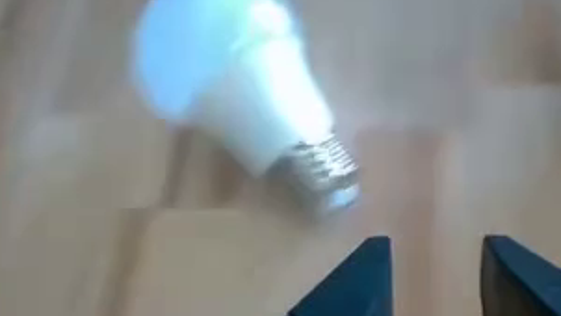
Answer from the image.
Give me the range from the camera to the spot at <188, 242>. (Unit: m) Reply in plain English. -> Seen from the camera, the spot at <188, 242> lies at a depth of 0.224 metres.
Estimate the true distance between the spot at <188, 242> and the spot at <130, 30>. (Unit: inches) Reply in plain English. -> In the real scene, the spot at <188, 242> and the spot at <130, 30> are separated by 4.2 inches, point to point.
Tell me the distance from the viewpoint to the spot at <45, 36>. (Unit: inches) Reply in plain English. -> The spot at <45, 36> is at a depth of 11.2 inches.
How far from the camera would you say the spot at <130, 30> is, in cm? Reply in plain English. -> From the viewpoint of this photo, the spot at <130, 30> is 27.7 centimetres away.
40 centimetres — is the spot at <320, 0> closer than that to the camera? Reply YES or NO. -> YES
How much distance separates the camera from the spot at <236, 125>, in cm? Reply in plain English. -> The camera sees the spot at <236, 125> at a depth of 20.5 centimetres.
